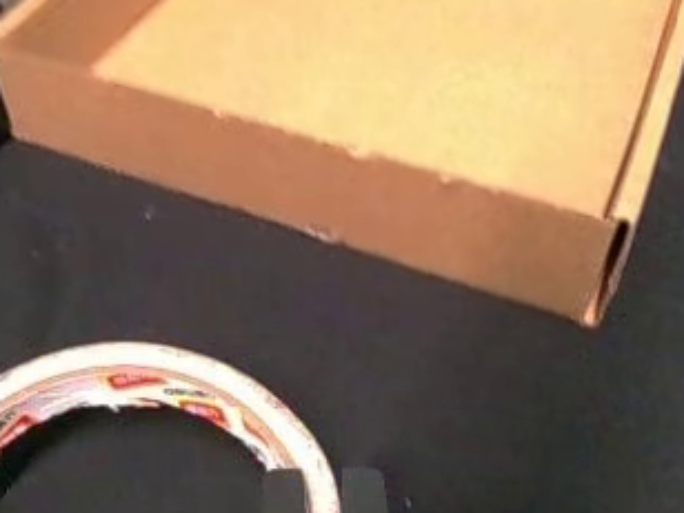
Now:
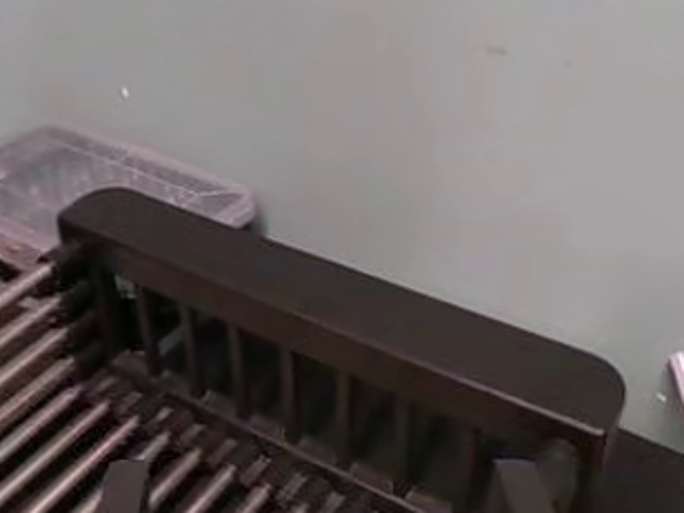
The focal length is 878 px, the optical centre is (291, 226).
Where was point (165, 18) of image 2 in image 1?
out of view
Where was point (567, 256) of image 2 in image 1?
out of view
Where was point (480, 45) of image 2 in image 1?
out of view
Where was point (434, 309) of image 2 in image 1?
out of view
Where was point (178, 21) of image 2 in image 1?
out of view
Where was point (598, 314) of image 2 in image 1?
out of view
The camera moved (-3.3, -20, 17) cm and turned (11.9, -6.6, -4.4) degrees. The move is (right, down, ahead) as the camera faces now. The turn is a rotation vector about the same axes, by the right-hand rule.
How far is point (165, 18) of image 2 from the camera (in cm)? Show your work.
Match in image 1: out of view, so can't triangulate
Estimated depth ≈ 41.7 cm
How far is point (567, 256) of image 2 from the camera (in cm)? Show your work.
Match in image 1: out of view, so can't triangulate
Estimated depth ≈ 34.0 cm
